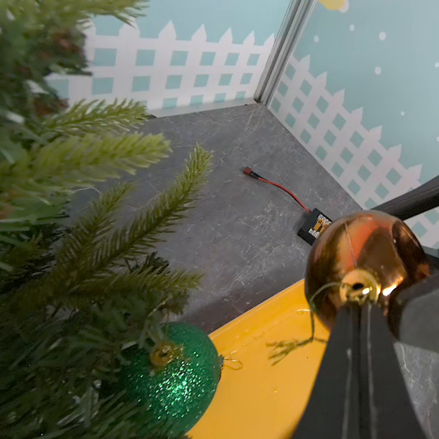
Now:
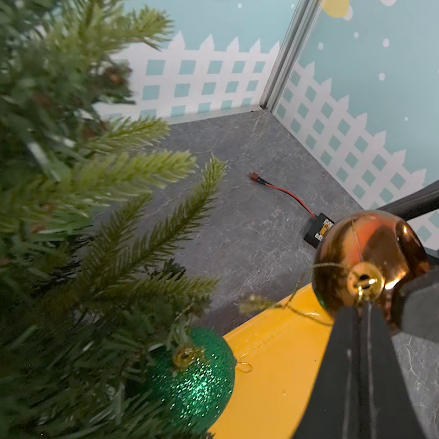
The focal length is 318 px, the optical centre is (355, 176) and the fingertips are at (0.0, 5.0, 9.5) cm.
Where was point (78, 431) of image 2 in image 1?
[44, 434]
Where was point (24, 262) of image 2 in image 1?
out of view
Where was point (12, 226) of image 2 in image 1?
out of view
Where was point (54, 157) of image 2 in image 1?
[4, 136]
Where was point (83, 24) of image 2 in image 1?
out of view
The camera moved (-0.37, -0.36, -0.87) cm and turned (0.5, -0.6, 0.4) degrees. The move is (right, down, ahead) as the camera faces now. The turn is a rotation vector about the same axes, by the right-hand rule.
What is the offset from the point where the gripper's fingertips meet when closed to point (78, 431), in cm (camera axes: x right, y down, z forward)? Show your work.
Match in image 1: (44, 434)
Lens distortion: small
Without the rotation = (44, 434) rotated by (-0.5, 0.6, -0.4) degrees = (50, 438)
Disparity in x = 50 - 78 = -28 px
Pixels from centre = 50 - 355 = -305 px
Depth = (focal length * move right - pixels from centre * move ahead) / disparity = (318 * (-0.37) - (-305) * (-0.87)) / (-28) = (-117.66 - 265.35) / (-28) = -383.01 / (-28) = 13.7 cm
Right of the camera: about -12.0 cm
Down from the camera: about 10.3 cm
From the fingertips = (right, down, depth) - fingertips = (-12.0, 10.3, 13.7) - (0.0, 5.0, 9.5) = (-12.0, 5.3, 4.2) cm
Between the fingers? no
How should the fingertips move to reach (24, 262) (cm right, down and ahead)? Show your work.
Match in image 1: out of view, so can't triangulate
Estimated depth: about 12.6 cm
Right of the camera: about -13.2 cm
Down from the camera: about 3.2 cm
From the fingertips = (right, down, depth) - fingertips = (-13.2, 3.2, 12.6) - (0.0, 5.0, 9.5) = (-13.2, -1.8, 3.1) cm
Between the fingers? no
